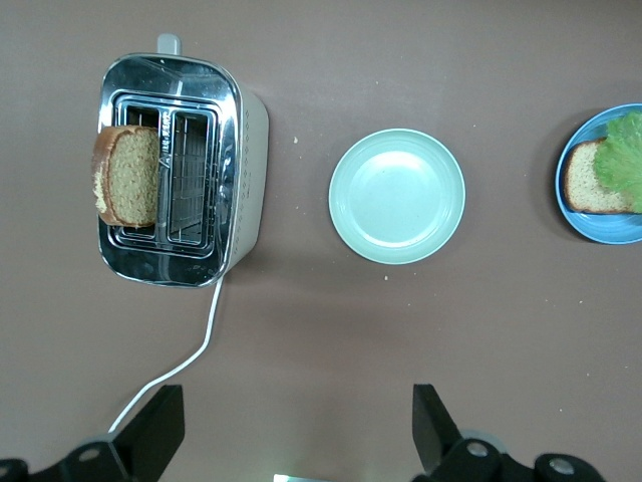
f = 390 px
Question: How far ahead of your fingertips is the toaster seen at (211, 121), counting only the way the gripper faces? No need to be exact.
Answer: Approximately 255 mm.

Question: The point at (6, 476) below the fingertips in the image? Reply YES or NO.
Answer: YES.

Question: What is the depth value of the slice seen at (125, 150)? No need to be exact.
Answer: Approximately 387 mm.

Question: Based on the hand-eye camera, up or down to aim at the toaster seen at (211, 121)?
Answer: Up.

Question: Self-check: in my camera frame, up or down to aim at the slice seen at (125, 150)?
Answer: Up.

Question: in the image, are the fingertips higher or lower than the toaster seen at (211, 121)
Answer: Lower.

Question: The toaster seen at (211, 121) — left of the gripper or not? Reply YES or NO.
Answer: YES.

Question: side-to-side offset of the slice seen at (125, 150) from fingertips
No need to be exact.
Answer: 189 mm to the left.

